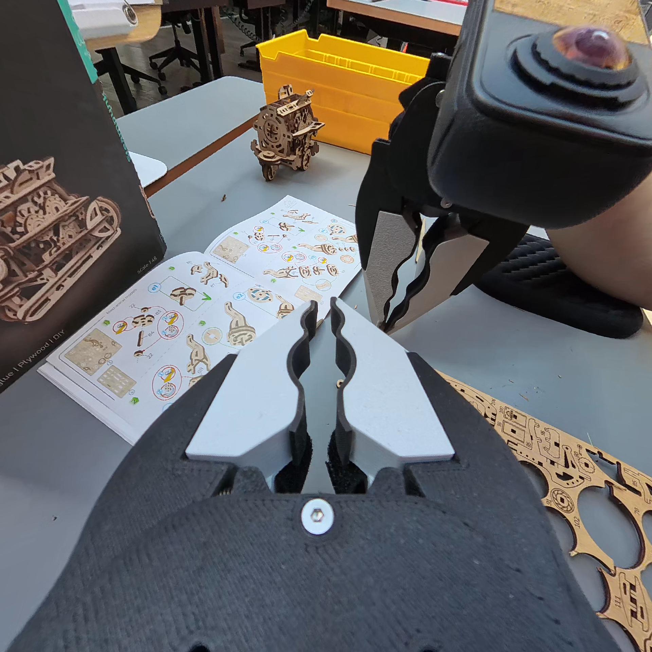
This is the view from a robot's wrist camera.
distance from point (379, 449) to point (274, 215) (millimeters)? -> 318
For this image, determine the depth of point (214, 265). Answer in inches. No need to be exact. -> 10
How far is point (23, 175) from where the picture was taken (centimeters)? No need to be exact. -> 15
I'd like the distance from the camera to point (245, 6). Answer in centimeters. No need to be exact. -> 223
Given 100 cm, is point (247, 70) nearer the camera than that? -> nope
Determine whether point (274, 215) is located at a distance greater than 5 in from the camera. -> yep
